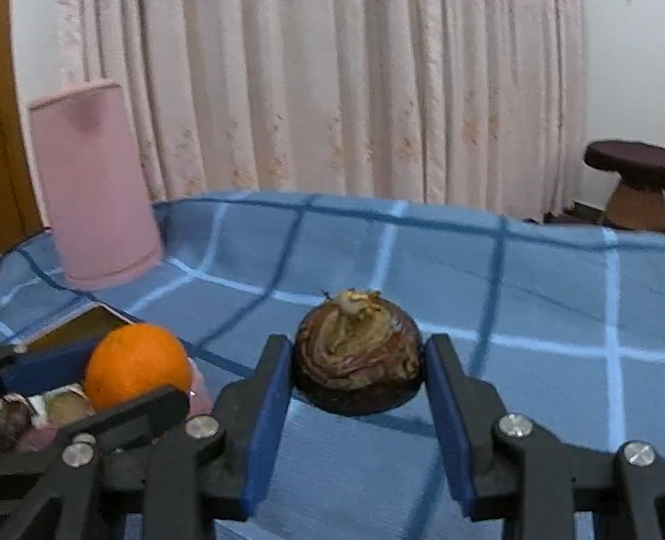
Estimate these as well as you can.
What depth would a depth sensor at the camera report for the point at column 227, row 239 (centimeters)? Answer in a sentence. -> The camera is separated from the point at column 227, row 239 by 47.2 centimetres.
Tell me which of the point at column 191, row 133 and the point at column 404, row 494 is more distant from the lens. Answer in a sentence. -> Between the point at column 191, row 133 and the point at column 404, row 494, the more distant from the lens is the point at column 191, row 133.
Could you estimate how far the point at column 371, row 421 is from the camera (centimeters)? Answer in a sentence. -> The estimated depth of the point at column 371, row 421 from the camera is 25.5 centimetres.
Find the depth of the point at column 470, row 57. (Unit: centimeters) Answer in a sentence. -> The picture puts the point at column 470, row 57 at a depth of 150.1 centimetres.
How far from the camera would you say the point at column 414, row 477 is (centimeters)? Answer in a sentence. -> The distance from the camera to the point at column 414, row 477 comes out to 21.3 centimetres.
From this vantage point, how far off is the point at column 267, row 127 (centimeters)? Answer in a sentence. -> The distance between the lens and the point at column 267, row 127 is 118.5 centimetres.
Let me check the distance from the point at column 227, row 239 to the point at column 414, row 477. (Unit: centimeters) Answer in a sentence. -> The distance separating the point at column 227, row 239 and the point at column 414, row 477 is roughly 34.1 centimetres.
